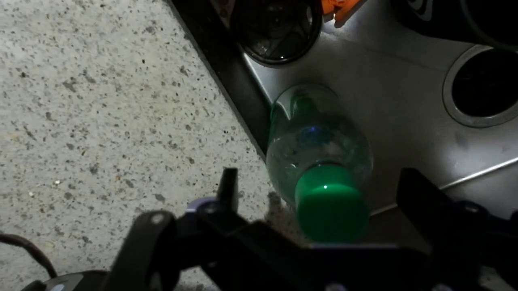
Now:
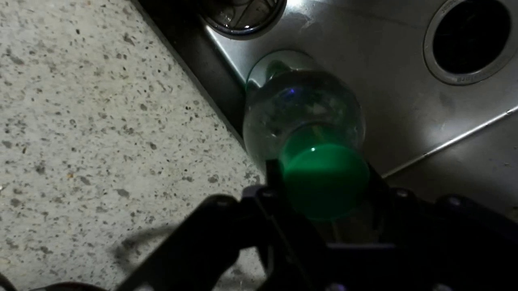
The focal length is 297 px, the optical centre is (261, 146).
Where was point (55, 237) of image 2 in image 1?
[96, 229]
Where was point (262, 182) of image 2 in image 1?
[282, 203]
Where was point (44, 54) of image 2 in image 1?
[113, 77]
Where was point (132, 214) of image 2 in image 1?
hidden
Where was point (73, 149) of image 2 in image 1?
[123, 156]
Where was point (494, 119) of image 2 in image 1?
[506, 163]
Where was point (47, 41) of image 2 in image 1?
[117, 67]
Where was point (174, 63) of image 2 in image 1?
[219, 94]
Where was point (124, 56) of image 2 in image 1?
[178, 84]
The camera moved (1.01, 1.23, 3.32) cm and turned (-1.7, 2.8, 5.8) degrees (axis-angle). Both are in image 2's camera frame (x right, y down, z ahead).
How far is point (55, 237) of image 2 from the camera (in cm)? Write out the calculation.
In image 1: (96, 229)
Lens distortion: small
With the camera's turn undone = (96, 229) rotated by (1.7, -2.8, -5.8) degrees = (87, 239)
Disparity in x = 87 - 55 = 32 px
Pixels from centre = 87 - 261 = -174 px
Depth = (focal length * move right - pixels from centre * move ahead) / disparity = (297 * 1.01 - (-174) * 3.32) / 32 = (299.97 - (-577.68)) / 32 = 877.65 / 32 = 27.4 cm
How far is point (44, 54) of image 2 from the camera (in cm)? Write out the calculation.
In image 1: (113, 77)
Lens distortion: small
With the camera's turn undone = (113, 77) rotated by (1.7, -2.8, -5.8) degrees = (86, 82)
Disparity in x = 86 - 44 = 42 px
Pixels from centre = 86 - 261 = -175 px
Depth = (focal length * move right - pixels from centre * move ahead) / disparity = (297 * 1.01 - (-175) * 3.32) / 42 = (299.97 - (-581)) / 42 = 880.97 / 42 = 21.0 cm
